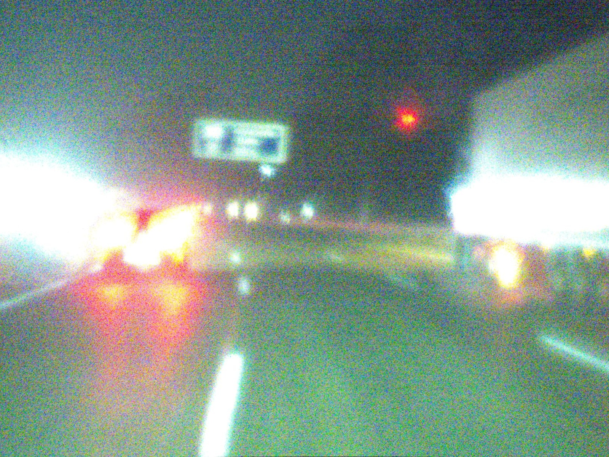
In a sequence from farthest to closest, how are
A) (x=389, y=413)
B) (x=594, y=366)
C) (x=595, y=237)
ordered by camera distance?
(x=595, y=237), (x=594, y=366), (x=389, y=413)

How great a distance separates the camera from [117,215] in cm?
2798

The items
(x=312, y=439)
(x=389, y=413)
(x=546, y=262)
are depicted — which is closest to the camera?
(x=312, y=439)

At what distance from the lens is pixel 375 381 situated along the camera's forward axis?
1216 cm

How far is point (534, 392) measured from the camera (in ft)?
36.9

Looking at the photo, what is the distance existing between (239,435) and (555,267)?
16300 mm

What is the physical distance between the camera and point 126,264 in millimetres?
27880

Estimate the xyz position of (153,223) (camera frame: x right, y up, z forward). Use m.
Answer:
(-3.23, 0.10, 27.83)

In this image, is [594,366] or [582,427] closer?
[582,427]

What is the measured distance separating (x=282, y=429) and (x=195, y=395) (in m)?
1.92

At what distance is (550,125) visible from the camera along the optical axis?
22.0 m

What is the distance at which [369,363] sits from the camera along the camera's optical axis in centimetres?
1323

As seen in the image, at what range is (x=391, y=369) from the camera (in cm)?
1291

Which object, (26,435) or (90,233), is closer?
(26,435)

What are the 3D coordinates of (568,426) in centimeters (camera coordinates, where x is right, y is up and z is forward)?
(192, -143, 946)

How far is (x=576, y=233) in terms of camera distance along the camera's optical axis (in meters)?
20.0

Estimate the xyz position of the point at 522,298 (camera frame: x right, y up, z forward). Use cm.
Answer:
(412, -130, 2458)

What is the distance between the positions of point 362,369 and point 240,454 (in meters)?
4.60

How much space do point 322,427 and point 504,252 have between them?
55.1 feet

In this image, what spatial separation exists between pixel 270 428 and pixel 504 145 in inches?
677

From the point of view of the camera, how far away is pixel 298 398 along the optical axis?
1078 cm

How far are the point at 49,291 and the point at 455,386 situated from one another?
49.6 feet

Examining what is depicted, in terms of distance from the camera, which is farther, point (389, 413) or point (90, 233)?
point (90, 233)
